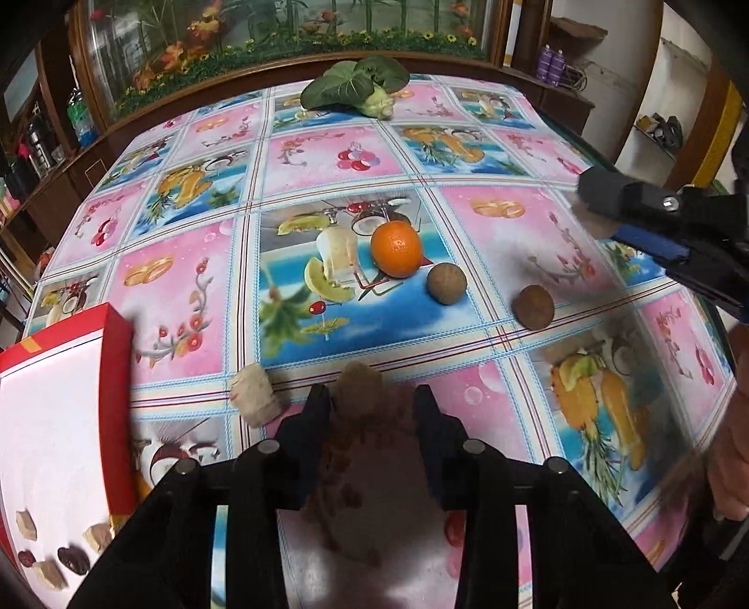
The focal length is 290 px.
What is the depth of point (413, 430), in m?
0.126
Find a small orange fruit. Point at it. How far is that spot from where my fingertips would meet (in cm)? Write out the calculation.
Where the fingertips would meet: pixel (371, 392), depth ≈ 13.1 cm
Small orange fruit: pixel (396, 244), depth ≈ 14.9 cm
Forward = object depth − fingertip depth = 14.9 − 13.1 = 1.8 cm
Right of the fingertips ≈ 1.3 cm
Down from the fingertips ≈ -7.3 cm
Distance = √(forward² + right² + down²) = √(1.8² + 1.3² + (-7.3)²) = 7.6 cm
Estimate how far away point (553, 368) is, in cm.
14.1
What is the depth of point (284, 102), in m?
0.330
